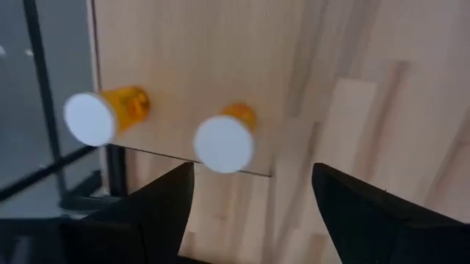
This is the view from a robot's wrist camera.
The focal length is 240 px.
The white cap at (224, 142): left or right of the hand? Left.
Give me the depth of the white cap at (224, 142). The camera is 7 inches from the white cap at (224, 142).
